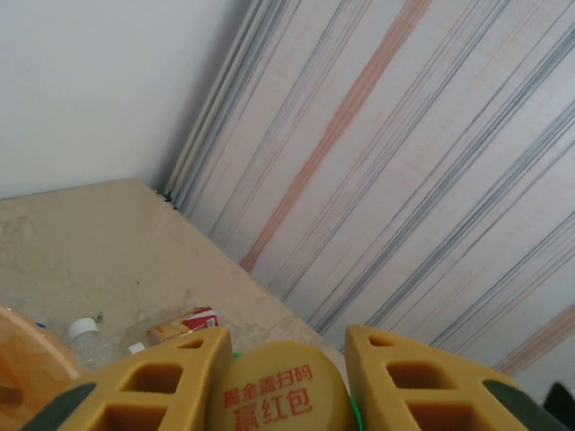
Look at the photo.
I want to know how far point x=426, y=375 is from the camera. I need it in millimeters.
Approx. 68 mm.
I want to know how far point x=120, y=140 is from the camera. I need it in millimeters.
Approx. 708 mm.
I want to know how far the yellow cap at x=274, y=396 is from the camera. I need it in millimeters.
Approx. 71 mm.
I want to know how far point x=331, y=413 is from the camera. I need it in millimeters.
Approx. 67 mm.
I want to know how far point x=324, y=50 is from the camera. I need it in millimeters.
Approx. 662 mm.
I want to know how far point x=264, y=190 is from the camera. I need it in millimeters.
Approx. 777 mm.
